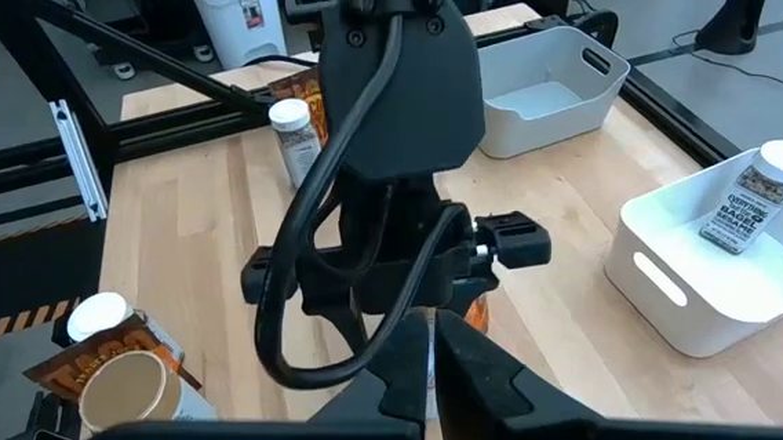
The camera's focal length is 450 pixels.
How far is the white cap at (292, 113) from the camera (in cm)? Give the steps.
Real size ~ 4.2 cm
Edges: (271, 118), (308, 111)
Apparent size = sqrt((308 - 271)**2 + (118 - 111)**2) = 38 px
Depth = focal length * real size / apparent size = 450 * 4.2 / 38 = 49.7 cm
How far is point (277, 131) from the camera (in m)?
0.50
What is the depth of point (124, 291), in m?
0.49
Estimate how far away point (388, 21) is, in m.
0.15
